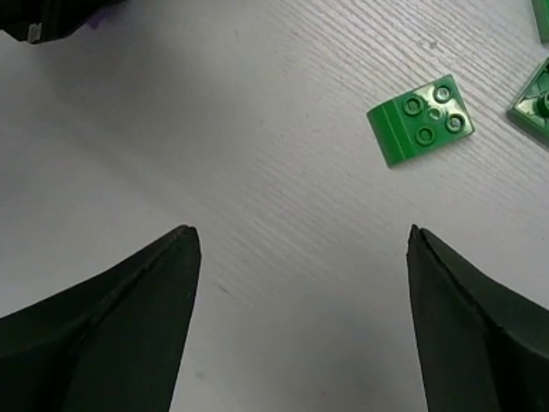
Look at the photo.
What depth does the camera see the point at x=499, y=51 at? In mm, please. It's roughly 278 mm from the lens.
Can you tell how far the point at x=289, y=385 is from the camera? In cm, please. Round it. Roughly 32 cm from the viewpoint.
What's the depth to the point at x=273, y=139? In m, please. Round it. 0.31 m.
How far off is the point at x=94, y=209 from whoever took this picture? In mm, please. Roughly 341 mm.
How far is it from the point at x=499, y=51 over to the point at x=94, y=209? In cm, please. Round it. I get 25 cm.
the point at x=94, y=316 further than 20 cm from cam No
